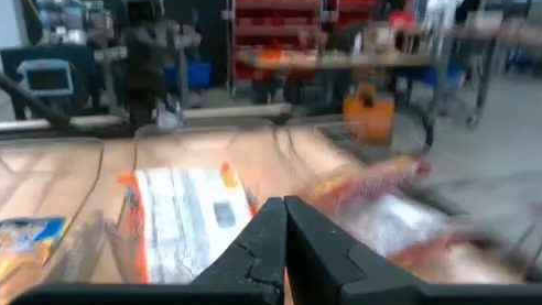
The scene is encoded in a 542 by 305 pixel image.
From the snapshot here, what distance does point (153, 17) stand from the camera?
0.549m

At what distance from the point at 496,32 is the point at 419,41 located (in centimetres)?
65.4

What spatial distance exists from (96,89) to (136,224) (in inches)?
105.27

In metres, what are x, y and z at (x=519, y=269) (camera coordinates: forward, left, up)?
(0.348, -0.231, -0.109)

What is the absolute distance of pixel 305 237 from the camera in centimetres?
7.9

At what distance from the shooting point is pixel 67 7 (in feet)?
7.870

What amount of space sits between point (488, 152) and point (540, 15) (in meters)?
2.187

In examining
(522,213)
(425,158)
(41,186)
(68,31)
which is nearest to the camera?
(41,186)

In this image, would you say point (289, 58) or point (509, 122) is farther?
point (509, 122)

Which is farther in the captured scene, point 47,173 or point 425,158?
point 425,158

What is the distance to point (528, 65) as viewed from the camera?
4.661m

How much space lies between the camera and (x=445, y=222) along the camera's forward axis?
36.6 centimetres

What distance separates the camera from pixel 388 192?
39.9 centimetres

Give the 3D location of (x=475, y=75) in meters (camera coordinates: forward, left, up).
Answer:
(3.716, -2.052, 0.779)

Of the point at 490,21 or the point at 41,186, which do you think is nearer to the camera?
the point at 41,186

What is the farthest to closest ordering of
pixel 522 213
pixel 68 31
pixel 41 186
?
pixel 68 31, pixel 522 213, pixel 41 186

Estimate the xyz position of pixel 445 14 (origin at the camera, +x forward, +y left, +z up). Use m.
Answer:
(3.336, -1.585, 1.257)

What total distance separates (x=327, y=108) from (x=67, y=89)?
2051 millimetres

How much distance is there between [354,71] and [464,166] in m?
1.156

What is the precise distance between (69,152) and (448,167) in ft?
8.814

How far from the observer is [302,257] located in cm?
8.1

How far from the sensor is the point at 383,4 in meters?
4.125

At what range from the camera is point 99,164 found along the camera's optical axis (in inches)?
22.62
